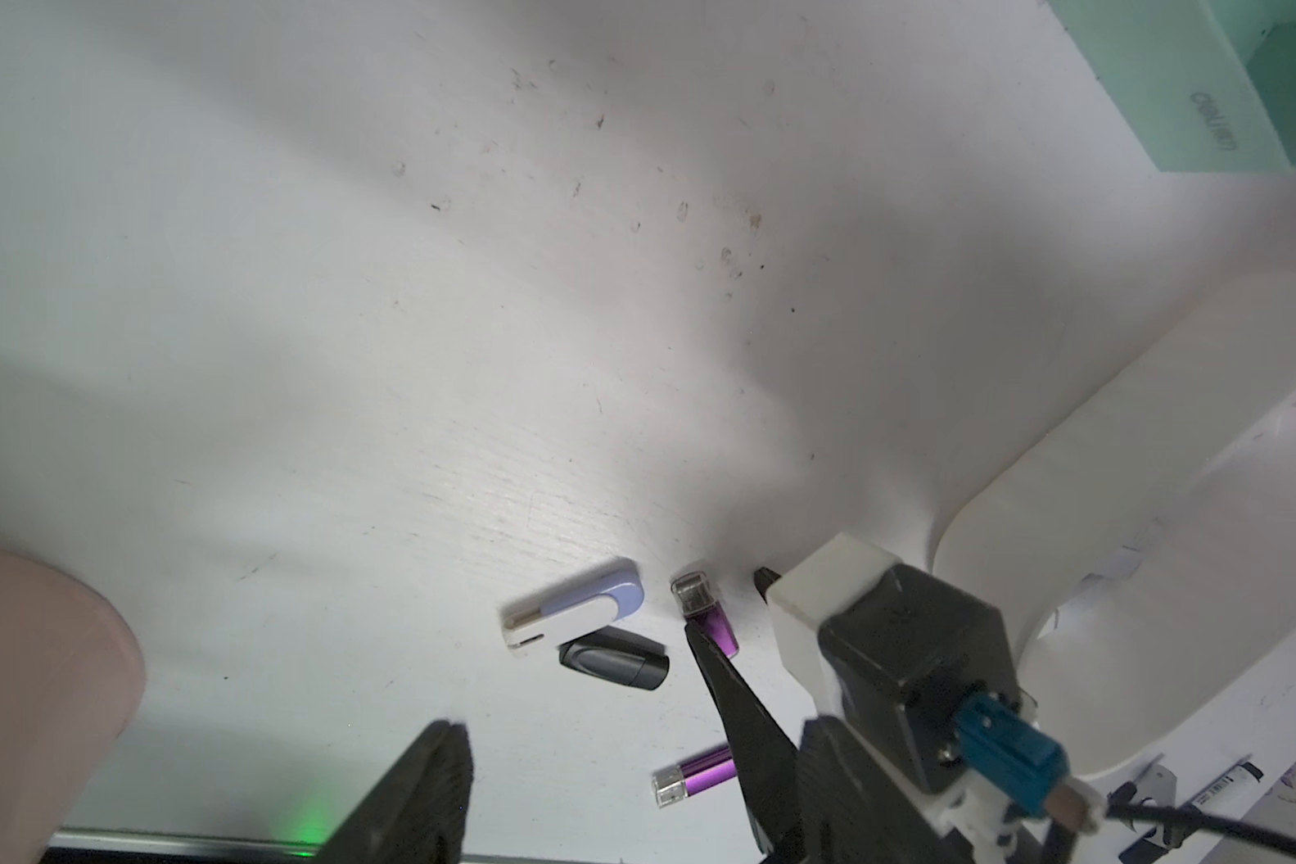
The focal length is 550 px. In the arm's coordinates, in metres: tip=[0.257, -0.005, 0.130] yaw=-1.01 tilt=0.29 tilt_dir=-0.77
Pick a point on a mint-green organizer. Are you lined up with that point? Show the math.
Mint-green organizer: pixel (1222, 59)
Going straight down, the gripper lands at: (550, 448)
Error right in the picture ≈ 0.216 m
Error up in the picture ≈ 0.116 m
Picture right, in the arm's axes = (cos(yaw), sin(yaw)) = (cos(-1.01), sin(-1.01)) = (0.532, -0.847)
Picture up, in the arm's axes = (-sin(yaw), cos(yaw)) = (0.847, 0.532)
Move = error right × picture right + error up × picture up = 0.216 × (0.532, -0.847) + 0.116 × (0.847, 0.532) = (0.213, -0.121) m
Target = tip + move = (0.257, -0.005) + (0.213, -0.121) = (0.470, -0.126) m
Distance to move = √(0.213² + (-0.121)²) = 0.245 m
Lined up (within 0.02 m)? 0.245 ≥ 0.02, so no
